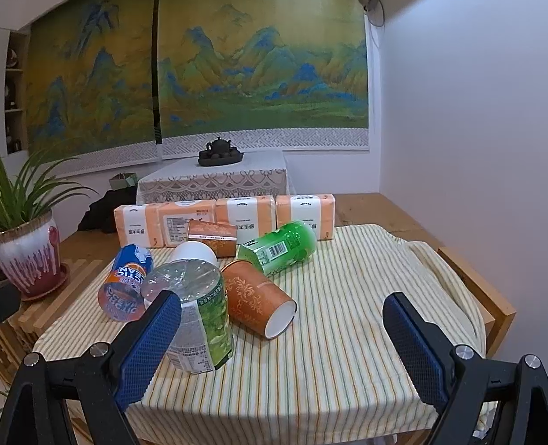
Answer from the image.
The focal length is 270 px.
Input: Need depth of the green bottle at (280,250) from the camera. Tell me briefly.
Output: The depth of the green bottle at (280,250) is 0.41 m.
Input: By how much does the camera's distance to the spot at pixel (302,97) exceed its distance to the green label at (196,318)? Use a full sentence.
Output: Along the optical axis, the spot at pixel (302,97) is offset behind the green label at (196,318) by 1.47 m.
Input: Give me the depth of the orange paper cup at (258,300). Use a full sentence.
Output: The orange paper cup at (258,300) appears at a camera distance of 0.28 m.
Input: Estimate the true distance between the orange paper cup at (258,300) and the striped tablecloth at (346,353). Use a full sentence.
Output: In the real scene, the orange paper cup at (258,300) and the striped tablecloth at (346,353) are separated by 0.11 m, point to point.
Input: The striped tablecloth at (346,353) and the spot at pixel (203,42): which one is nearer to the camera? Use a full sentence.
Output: Of the striped tablecloth at (346,353) and the spot at pixel (203,42), the shallower in depth is the striped tablecloth at (346,353).
